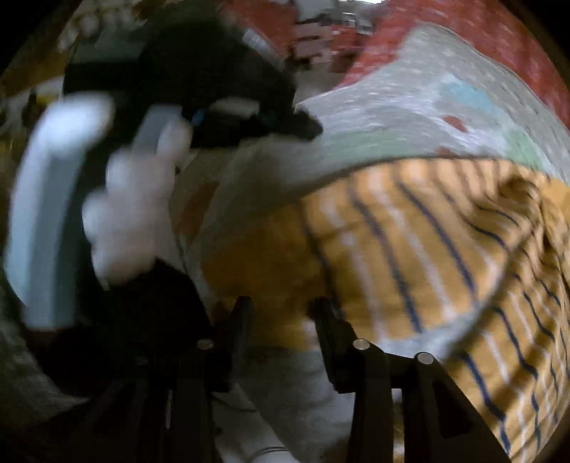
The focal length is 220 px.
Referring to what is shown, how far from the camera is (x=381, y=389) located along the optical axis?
54 mm

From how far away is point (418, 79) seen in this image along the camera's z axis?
27.0 cm

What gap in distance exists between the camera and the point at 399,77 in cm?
28.8

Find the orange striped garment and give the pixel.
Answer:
[409, 249]

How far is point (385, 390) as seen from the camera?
53 mm

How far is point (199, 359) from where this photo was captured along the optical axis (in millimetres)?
69

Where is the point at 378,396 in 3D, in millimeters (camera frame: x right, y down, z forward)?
(30, 48, 51)

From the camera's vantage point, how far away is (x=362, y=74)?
332 mm

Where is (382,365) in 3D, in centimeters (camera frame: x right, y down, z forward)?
(3.6, 4.4, 6.4)

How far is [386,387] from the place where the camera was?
0.177 feet

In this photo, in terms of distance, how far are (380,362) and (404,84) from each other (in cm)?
44.4

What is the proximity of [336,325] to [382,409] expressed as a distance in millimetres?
51

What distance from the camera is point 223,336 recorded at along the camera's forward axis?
8.6 centimetres
